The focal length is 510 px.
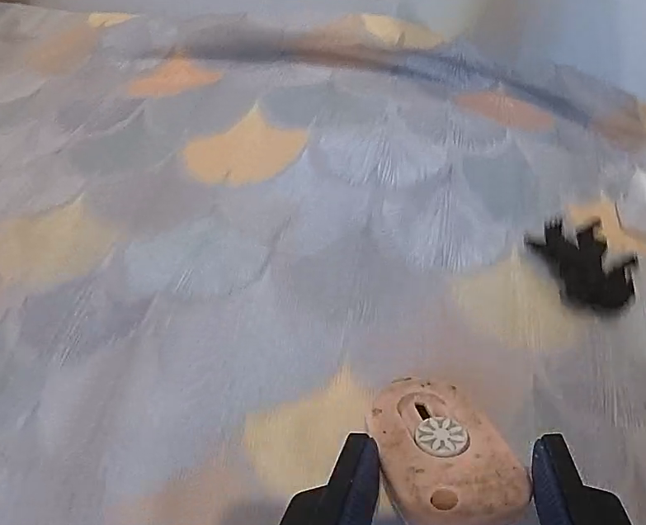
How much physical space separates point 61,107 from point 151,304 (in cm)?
16.6

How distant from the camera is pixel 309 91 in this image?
0.816 feet

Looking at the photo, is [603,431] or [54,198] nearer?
[603,431]

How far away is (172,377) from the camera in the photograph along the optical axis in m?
0.146

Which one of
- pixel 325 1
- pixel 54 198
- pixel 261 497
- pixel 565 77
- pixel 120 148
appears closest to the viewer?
pixel 261 497

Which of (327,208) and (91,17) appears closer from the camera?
(327,208)

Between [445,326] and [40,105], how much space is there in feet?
0.850

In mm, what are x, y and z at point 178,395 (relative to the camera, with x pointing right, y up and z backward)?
(-44, -37, -142)

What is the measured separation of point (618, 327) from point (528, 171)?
89mm

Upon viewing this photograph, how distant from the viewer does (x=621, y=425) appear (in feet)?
0.467

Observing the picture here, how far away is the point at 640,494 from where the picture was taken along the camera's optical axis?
0.406 feet

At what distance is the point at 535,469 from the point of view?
0.100 m

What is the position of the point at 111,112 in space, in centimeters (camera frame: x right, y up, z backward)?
(-11.7, 8.1, -24.9)

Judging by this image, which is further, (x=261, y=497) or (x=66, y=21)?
(x=66, y=21)

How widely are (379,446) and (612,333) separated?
4.47 inches

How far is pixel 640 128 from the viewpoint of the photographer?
284mm

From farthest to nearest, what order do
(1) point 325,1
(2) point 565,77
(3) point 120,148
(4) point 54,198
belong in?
1. (1) point 325,1
2. (2) point 565,77
3. (3) point 120,148
4. (4) point 54,198

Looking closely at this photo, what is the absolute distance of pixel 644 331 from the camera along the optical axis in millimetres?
175

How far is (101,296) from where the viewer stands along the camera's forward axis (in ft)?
0.543

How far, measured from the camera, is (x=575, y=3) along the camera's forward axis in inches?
12.09

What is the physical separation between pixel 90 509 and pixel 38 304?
3.06 inches

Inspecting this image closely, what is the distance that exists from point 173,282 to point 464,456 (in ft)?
0.372

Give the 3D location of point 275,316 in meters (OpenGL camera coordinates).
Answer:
(-0.016, -0.017, -0.166)
